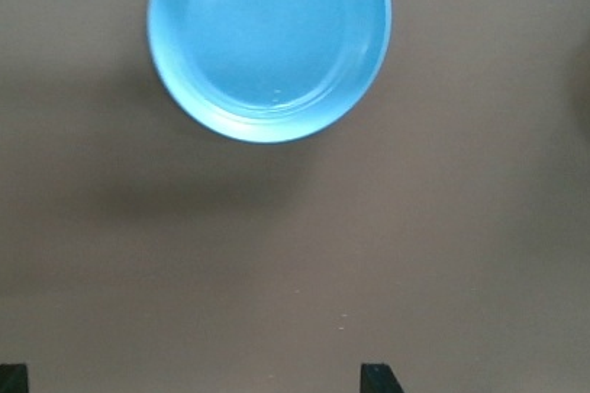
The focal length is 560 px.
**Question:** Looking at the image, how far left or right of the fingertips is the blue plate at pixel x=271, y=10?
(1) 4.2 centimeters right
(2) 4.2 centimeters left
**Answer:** 1

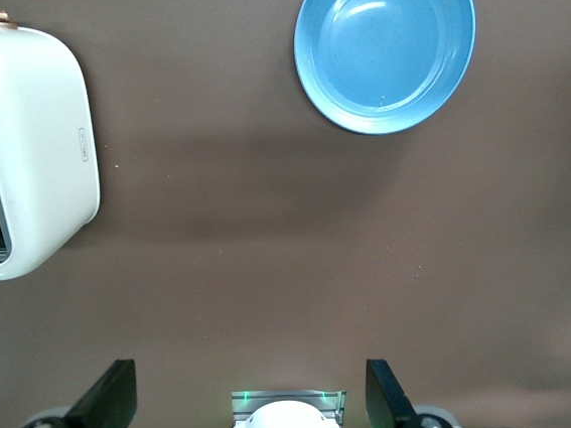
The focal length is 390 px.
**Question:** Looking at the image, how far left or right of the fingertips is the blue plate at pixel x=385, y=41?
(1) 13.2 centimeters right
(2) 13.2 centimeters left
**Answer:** 1

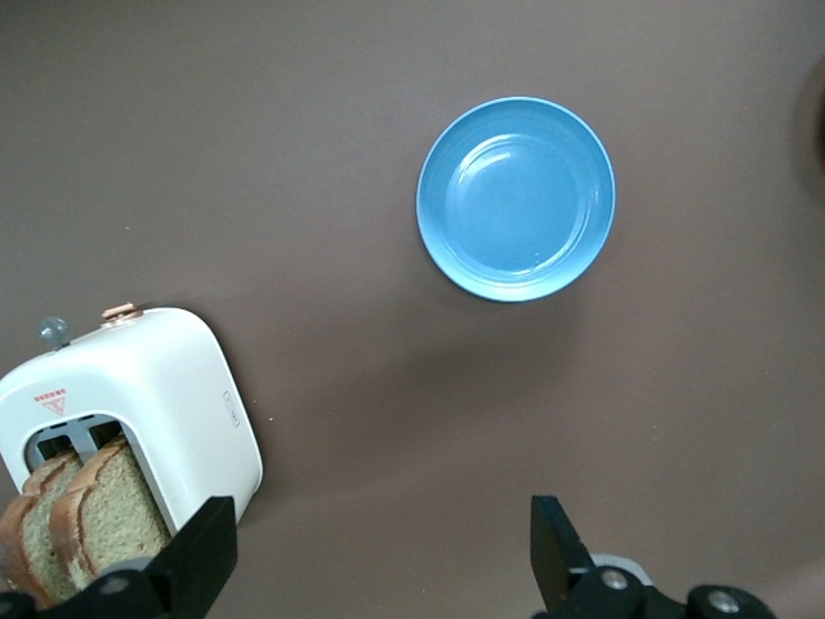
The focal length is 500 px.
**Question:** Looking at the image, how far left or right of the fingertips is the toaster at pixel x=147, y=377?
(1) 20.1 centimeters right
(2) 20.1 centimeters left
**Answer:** 2

